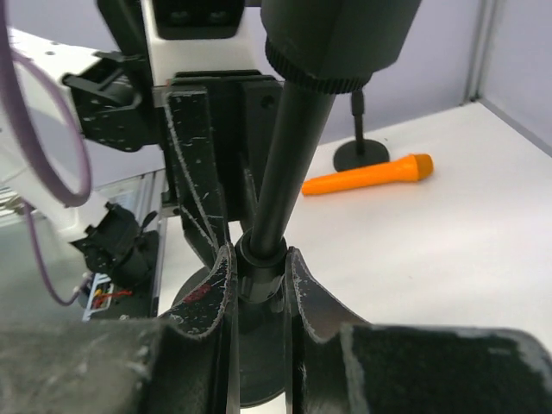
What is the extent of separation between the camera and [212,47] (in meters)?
0.178

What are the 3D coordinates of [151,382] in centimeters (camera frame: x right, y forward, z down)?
(-1.2, 3.2, 1.7)

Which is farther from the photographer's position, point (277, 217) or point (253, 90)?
point (253, 90)

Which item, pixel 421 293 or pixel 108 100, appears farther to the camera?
pixel 421 293

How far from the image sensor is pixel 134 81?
255 millimetres

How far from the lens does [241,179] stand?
0.624ft

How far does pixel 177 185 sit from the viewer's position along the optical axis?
20.4 centimetres

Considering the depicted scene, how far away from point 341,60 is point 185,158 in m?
0.126

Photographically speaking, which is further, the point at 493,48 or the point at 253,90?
the point at 493,48

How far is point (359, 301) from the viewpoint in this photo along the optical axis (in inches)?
18.45

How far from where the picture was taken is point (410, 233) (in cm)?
53.0

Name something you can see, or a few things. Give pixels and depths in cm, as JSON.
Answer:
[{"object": "orange microphone", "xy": [367, 175], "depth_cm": 59.9}, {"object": "small empty stand", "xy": [360, 153], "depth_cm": 66.0}]

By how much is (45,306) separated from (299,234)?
457mm

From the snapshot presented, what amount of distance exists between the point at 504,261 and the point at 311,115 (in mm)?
501

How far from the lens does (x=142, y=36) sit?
221 mm

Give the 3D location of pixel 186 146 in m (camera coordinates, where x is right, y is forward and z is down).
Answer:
(-0.046, 0.173, -0.033)

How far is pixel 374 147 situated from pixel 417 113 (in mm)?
227

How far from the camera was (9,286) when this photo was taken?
0.629 meters
